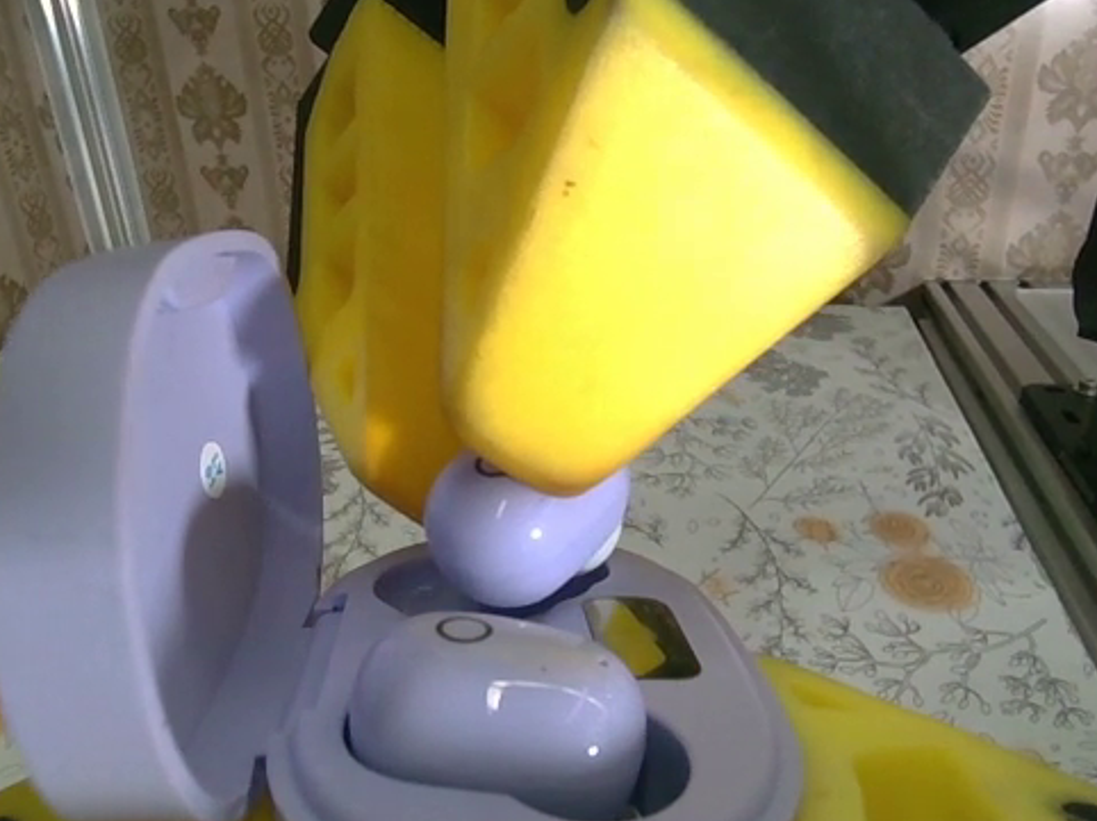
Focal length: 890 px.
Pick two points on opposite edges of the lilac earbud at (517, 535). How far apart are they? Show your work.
True size ≈ 1.9 cm
Edge pixels: (425, 526), (615, 545)
Size in the image = √((615 − 425)² + (545 − 526)²) = 191 px
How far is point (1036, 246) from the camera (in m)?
0.699
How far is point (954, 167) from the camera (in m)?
0.685
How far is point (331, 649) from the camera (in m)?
0.073
